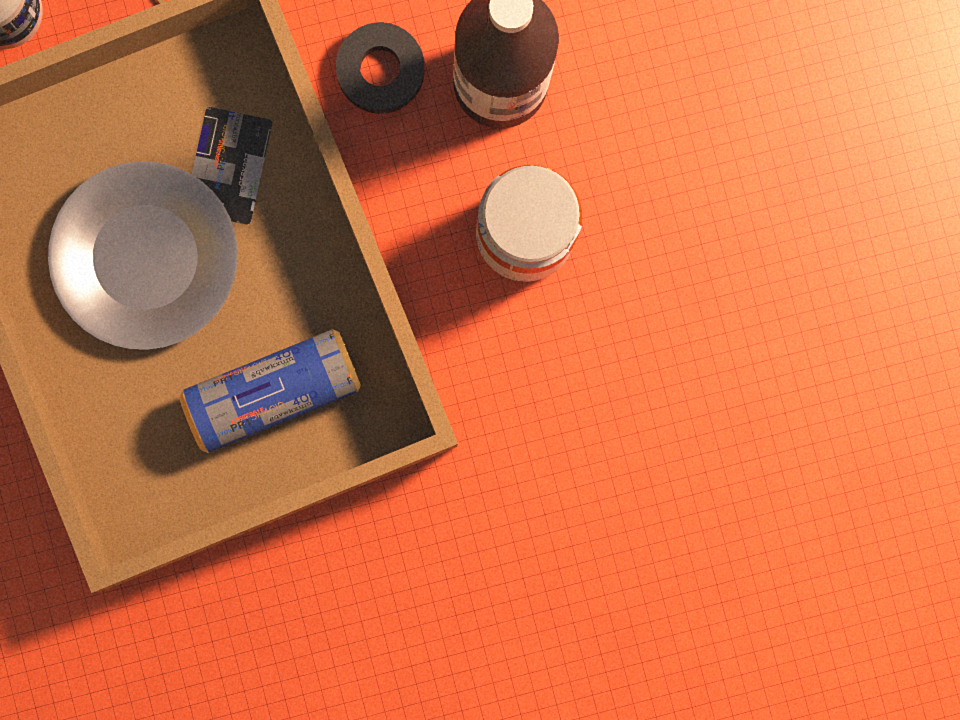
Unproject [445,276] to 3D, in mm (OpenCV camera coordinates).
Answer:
(-27, -66, 2099)

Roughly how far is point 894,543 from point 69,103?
74.1 cm

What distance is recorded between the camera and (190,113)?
6.895 ft

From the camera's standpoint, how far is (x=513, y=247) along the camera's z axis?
1.971 meters

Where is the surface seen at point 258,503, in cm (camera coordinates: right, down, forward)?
(-17.4, 11.3, 208.2)

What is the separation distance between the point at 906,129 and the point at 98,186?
644mm

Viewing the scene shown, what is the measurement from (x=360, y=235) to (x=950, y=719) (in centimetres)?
60.0

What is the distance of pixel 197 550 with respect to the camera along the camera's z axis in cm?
202.5

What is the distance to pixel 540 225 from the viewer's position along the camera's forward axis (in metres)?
1.972

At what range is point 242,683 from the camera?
207.6 cm

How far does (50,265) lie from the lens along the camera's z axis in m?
2.073

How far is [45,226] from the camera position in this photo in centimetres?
209.4

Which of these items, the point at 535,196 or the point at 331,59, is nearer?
the point at 535,196

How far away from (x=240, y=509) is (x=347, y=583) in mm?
102

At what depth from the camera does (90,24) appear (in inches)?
82.99
